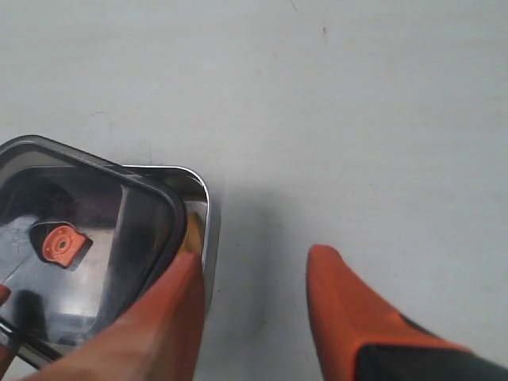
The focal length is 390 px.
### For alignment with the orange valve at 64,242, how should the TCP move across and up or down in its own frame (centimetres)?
15.7 to the left, then 9.5 down

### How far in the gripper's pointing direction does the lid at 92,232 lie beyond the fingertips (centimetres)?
19.0

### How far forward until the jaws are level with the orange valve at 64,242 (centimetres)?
19.0

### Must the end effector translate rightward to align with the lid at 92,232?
No.

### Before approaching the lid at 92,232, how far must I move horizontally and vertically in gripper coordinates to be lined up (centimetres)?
13.3 to the left, then 8.6 down

